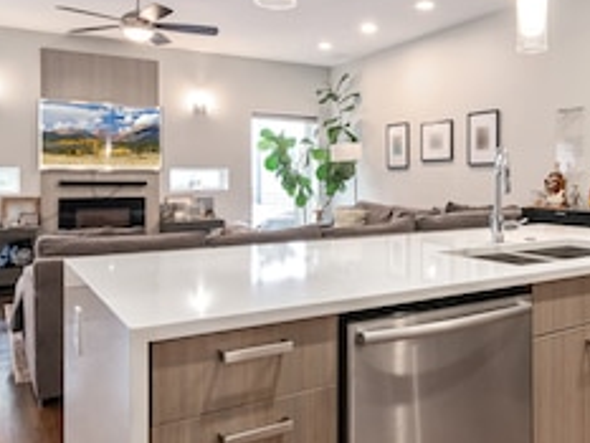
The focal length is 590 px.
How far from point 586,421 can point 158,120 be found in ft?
22.1

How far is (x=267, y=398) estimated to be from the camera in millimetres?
1261

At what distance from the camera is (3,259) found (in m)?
6.80

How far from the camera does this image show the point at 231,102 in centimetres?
809

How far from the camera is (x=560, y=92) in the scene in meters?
4.88

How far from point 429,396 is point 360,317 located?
0.87 ft

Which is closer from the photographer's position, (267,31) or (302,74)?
(267,31)

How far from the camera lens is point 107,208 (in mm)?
7474

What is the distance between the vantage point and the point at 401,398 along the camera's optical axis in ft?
4.56

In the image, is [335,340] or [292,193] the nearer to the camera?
[335,340]

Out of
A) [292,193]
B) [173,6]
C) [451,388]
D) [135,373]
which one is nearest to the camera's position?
[135,373]

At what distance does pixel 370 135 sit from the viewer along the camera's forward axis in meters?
7.73

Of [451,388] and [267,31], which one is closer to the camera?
[451,388]

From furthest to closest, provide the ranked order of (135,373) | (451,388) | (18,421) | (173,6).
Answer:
1. (173,6)
2. (18,421)
3. (451,388)
4. (135,373)

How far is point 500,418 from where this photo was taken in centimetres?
154

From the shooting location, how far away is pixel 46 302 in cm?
327

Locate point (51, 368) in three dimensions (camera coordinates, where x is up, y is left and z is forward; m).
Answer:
(-0.73, 1.17, 3.39)

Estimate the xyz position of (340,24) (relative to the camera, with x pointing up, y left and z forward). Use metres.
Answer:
(2.12, -0.56, 6.20)

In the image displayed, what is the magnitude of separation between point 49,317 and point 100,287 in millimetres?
1945

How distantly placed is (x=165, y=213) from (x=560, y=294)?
6.35 meters

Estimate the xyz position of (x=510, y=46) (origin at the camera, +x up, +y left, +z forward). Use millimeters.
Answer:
(1727, -2163, 5440)

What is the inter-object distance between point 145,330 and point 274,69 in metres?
7.54

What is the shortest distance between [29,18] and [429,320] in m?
6.36
